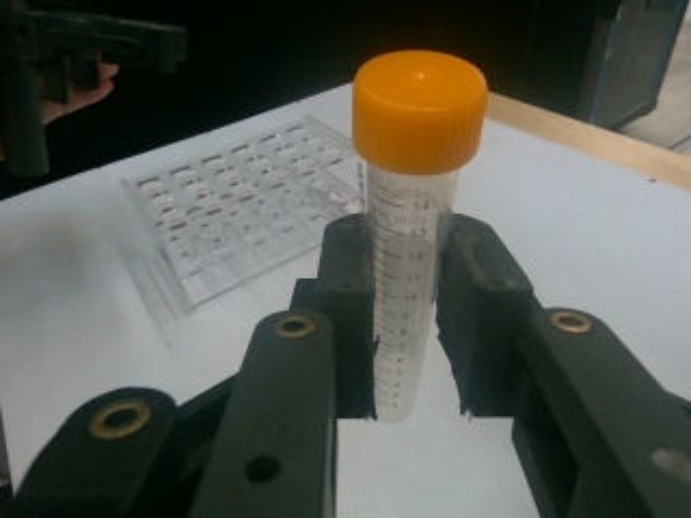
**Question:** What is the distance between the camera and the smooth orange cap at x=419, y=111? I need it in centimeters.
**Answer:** It's about 6.6 centimeters away.

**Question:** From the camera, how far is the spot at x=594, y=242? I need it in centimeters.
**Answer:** I'd estimate 34.2 centimeters.

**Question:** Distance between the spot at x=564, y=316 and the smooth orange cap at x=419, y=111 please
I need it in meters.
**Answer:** ~0.039 meters

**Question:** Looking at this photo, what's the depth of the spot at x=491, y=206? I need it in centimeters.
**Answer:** It's 39.0 centimeters away.

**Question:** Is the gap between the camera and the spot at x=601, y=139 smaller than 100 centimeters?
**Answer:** Yes

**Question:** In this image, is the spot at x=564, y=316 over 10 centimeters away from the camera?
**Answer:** No

